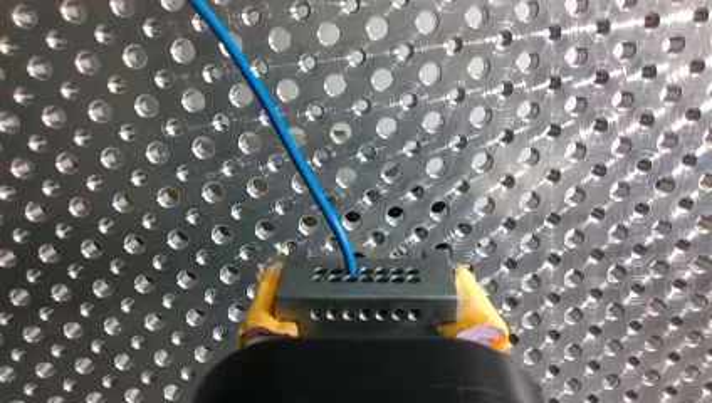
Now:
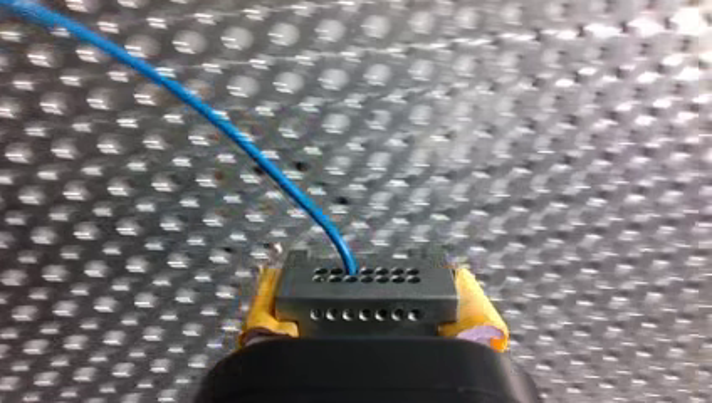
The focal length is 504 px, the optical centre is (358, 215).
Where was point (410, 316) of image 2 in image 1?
moved
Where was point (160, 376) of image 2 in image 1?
out of view
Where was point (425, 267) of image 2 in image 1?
on the gripper
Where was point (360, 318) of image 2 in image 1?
moved
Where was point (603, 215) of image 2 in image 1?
out of view
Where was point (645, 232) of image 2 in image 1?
out of view
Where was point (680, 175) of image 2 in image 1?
out of view
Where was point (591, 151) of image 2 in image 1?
out of view
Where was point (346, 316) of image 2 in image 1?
moved
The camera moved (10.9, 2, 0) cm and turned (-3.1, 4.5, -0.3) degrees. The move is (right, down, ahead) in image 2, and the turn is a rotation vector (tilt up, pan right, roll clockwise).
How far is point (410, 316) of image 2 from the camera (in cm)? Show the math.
Same point in image 1: it moved, so can't triangulate
Depth by eye ≈ 11.4 cm
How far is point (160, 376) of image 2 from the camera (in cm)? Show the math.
Same point in image 1: out of view, so can't triangulate
Depth by eye ≈ 27.6 cm
